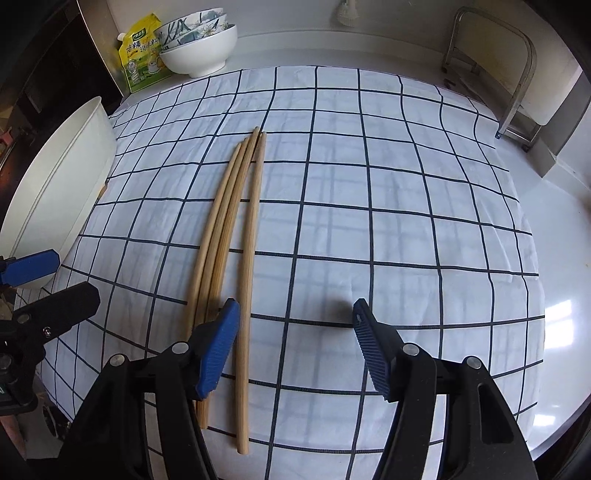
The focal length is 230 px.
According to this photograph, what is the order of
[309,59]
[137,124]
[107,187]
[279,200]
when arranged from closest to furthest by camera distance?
[279,200] → [107,187] → [137,124] → [309,59]

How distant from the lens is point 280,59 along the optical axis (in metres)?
0.271

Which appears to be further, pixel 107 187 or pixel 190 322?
pixel 107 187

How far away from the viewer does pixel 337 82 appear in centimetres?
19.2

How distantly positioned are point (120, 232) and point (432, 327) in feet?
0.812

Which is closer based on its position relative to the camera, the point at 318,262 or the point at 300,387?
the point at 300,387

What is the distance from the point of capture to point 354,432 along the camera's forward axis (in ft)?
0.307

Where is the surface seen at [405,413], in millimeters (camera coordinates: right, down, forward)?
(31, 45, 46)

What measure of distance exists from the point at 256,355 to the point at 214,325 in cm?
3.8

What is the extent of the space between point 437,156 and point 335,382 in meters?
0.196

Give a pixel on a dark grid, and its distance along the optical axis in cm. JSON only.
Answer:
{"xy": [388, 206], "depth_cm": 14.6}

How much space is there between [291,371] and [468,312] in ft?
0.382

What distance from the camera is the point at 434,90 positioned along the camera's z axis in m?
0.168

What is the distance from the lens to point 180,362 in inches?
2.58

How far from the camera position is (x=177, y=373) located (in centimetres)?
6.1

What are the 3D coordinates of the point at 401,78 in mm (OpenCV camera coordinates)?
(115, -191, 176)

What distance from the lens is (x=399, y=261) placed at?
0.428 ft

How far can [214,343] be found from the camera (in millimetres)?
80
